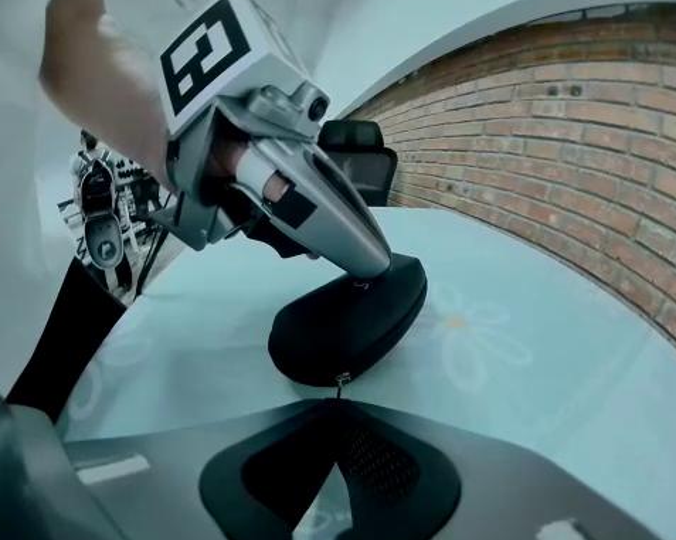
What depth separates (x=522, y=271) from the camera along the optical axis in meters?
0.308

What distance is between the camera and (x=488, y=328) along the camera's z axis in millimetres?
181

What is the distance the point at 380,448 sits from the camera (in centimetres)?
6.0

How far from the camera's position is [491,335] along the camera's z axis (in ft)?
0.565

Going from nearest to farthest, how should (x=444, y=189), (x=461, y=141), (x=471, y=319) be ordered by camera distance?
1. (x=471, y=319)
2. (x=461, y=141)
3. (x=444, y=189)

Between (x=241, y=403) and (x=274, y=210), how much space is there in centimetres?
11.7

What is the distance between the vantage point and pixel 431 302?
0.723 feet

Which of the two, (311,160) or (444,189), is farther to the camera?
(444,189)

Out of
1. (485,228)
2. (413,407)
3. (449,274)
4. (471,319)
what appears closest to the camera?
(413,407)

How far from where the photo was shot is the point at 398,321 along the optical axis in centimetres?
13.2

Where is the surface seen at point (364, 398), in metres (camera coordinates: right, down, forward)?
(0.017, 0.080, 0.119)

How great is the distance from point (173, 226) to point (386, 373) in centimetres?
18.8

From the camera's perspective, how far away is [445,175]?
2.731 ft

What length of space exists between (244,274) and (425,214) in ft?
1.908

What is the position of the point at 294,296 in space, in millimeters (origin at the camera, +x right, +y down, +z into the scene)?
(-46, 28, 222)

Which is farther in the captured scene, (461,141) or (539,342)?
(461,141)

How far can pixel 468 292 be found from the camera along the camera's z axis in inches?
9.46

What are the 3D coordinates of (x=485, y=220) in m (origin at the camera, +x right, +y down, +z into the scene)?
(0.504, -0.183, 0.655)

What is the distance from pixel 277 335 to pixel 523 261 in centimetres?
47.6

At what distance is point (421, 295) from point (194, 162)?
0.576 ft

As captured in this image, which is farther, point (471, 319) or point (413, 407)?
point (471, 319)

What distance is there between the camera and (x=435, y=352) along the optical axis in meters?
0.156

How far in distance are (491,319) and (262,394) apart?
22.5 cm
